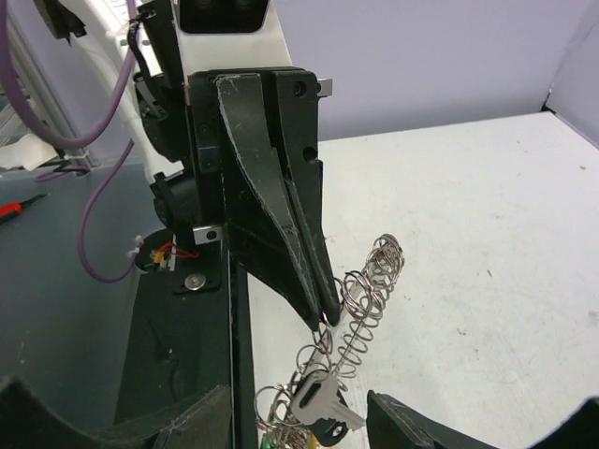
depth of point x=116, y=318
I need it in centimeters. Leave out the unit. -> 49.9
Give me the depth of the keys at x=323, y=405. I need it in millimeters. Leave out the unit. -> 165
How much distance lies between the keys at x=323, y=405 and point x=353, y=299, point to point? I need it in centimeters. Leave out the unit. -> 5.0
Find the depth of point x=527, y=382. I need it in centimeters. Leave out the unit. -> 39.9
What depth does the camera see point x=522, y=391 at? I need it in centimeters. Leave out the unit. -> 39.3
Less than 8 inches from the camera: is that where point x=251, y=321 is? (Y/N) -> N
